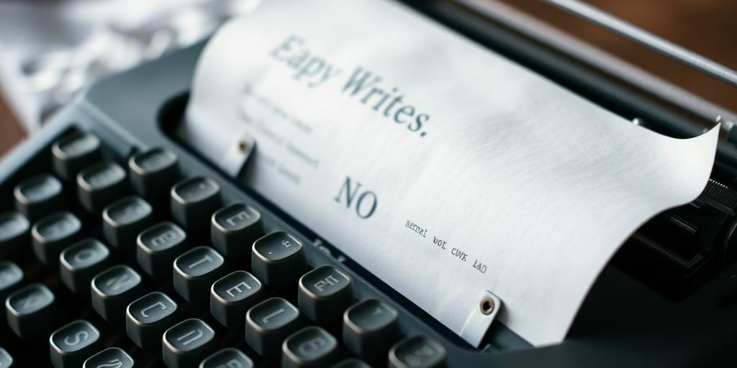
Hey, which is nearer the camera, the point at (600,302) or the point at (426,60)? Answer: the point at (600,302)
Hey, which is nearer the camera, the dark grey key at (371,330) or the point at (98,155)? Answer: the dark grey key at (371,330)
Estimate the true distance between the point at (98,155) and the dark grey key at (371,330). In mm, please. Answer: approx. 122 mm
camera to the point at (319,261) distance pls
In mm, please. Answer: approx. 346 mm
